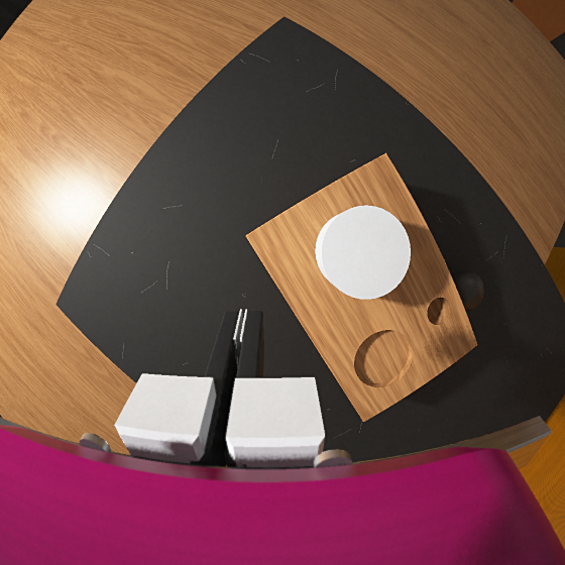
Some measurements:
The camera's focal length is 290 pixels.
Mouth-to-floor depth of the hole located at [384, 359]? about 0.2 in
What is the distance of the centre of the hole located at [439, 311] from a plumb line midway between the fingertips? about 4.3 in
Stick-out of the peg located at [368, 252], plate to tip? about 1.0 in
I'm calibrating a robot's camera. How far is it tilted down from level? about 82 deg
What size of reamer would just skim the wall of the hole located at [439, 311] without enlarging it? about 0.7 in
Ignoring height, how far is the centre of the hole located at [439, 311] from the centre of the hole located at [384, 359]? about 1.8 in
